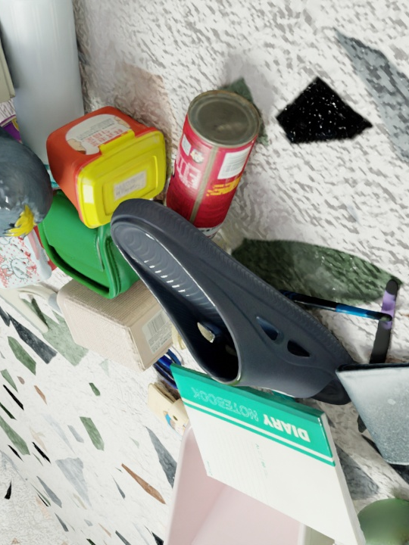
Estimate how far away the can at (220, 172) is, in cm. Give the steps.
Edges: (237, 93), (184, 218)
Physical span across the view ≈ 10.6 cm
Apparent span = √((237 - 184)² + (218 - 93)²) = 136 px
Focal length ≈ 690 px
Depth = focal length × physical span / apparent span = 690 × 10.6 / 136 = 53.8 cm
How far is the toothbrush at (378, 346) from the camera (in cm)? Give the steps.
Edges: (395, 278), (362, 432)
Physical span across the view ≈ 12.8 cm
Apparent span = √((395 - 362)² + (432 - 278)²) = 157 px
Depth = focal length × physical span / apparent span = 690 × 12.8 / 157 = 56.3 cm
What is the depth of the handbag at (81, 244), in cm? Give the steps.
Edges: (44, 218), (138, 280)
Physical span across the view ≈ 12.1 cm
Apparent span = √((138 - 44)² + (280 - 218)²) = 113 px
Depth = focal length × physical span / apparent span = 690 × 12.1 / 113 = 73.9 cm
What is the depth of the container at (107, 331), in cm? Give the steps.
Edges: (66, 324), (171, 324)
Physical span across the view ≈ 12.0 cm
Apparent span = 171 - 66 = 105 px
Depth = focal length × physical span / apparent span = 690 × 12.0 / 105 = 78.9 cm
